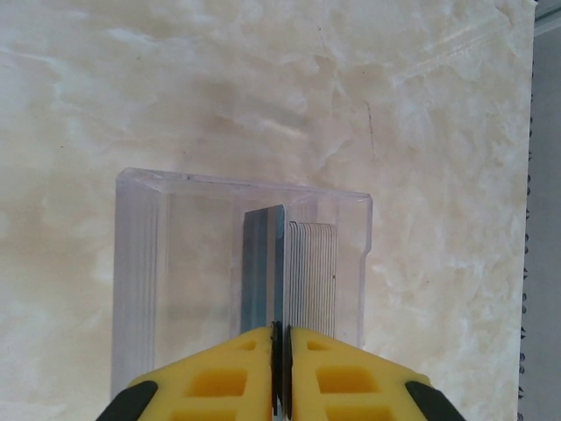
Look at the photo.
camera-to-surface at (125, 144) distance:
143 millimetres
camera-to-surface at (159, 313) distance:
150 millimetres
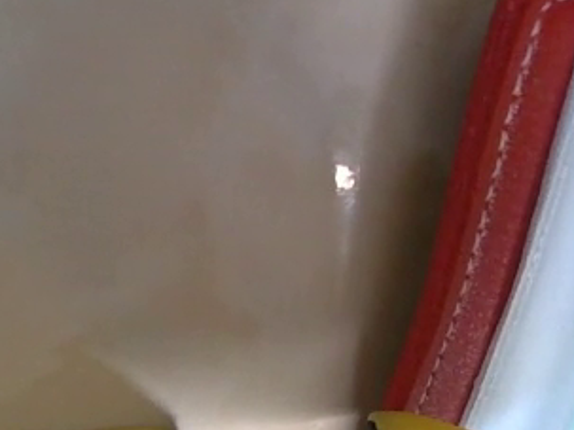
camera-to-surface at (161, 72) distance:
60 millimetres
camera-to-surface at (53, 319) distance:
69 millimetres
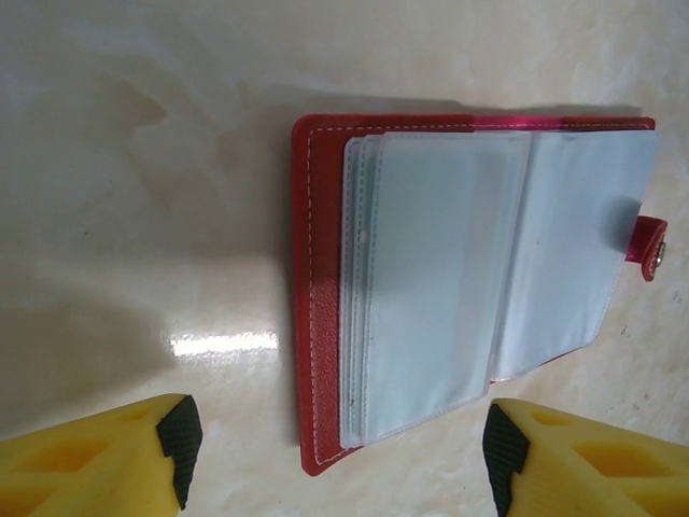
camera-to-surface at (529, 60) distance:
133 millimetres
camera-to-surface at (411, 251) distance:
118 millimetres
